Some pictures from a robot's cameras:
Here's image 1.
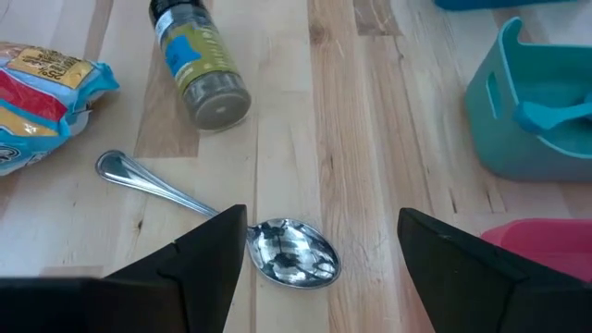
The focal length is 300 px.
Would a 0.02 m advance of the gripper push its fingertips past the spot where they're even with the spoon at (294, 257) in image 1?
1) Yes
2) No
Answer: 2)
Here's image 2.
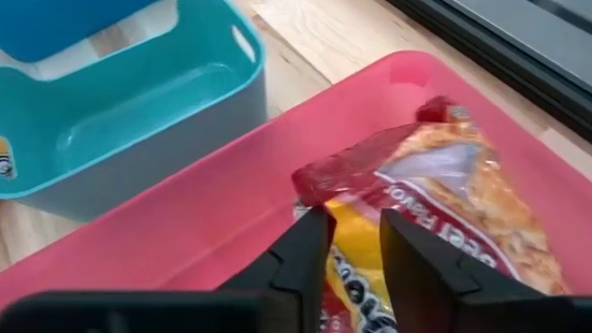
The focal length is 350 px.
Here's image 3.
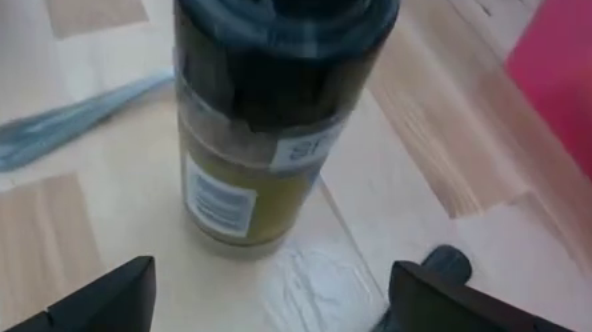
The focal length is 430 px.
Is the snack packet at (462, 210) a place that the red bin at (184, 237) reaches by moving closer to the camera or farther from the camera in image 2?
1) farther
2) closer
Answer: 2)
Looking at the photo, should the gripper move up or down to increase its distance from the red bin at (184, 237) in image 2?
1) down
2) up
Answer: 2)
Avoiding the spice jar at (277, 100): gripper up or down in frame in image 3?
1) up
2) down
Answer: 2)
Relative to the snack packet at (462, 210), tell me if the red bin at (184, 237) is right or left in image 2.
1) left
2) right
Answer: 1)
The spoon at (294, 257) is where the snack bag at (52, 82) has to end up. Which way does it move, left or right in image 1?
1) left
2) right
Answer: 2)
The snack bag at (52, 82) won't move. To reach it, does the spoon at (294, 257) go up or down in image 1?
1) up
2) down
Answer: 1)
